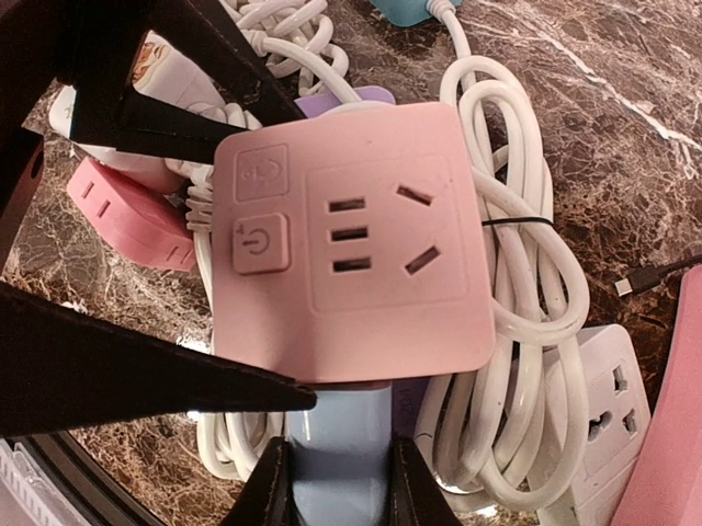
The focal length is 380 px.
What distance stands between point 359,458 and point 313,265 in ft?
0.15

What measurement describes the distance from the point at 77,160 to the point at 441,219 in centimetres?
26.7

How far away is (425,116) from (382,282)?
0.04m

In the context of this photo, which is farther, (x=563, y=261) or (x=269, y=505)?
(x=563, y=261)

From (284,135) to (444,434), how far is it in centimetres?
9.7

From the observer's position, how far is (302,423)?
8.2 cm

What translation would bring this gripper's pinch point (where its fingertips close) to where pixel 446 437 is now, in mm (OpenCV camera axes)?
(33, 2, 12)

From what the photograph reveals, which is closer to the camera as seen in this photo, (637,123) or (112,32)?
(112,32)

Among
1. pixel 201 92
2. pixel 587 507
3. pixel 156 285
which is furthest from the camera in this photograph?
pixel 156 285

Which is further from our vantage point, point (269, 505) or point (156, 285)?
point (156, 285)

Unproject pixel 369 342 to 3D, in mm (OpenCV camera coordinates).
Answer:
(5, 15, 69)

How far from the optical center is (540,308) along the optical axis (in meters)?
0.11

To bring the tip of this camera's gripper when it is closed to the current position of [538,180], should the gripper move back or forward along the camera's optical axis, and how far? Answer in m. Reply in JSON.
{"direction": "forward", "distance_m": 0.029}

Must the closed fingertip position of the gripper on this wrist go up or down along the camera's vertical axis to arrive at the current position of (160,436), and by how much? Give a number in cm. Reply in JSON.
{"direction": "down", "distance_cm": 4.4}

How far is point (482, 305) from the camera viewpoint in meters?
0.07

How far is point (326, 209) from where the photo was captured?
7.5 centimetres

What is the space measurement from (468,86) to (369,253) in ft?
0.38

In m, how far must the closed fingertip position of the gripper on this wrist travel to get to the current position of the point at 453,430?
0.04

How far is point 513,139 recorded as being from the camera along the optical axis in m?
0.13

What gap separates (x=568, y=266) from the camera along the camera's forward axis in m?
0.10

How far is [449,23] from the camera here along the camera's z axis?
0.16 metres

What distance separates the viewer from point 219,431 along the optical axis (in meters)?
0.15

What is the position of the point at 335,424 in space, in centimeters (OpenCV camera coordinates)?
(-0.1, 3.7, 8.1)

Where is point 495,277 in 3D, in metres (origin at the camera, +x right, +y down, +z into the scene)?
(0.051, 0.005, 0.117)

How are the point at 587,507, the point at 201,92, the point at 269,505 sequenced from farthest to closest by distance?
the point at 201,92, the point at 587,507, the point at 269,505

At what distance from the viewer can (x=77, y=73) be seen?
2.84 inches

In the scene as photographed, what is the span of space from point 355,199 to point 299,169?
0.01 m
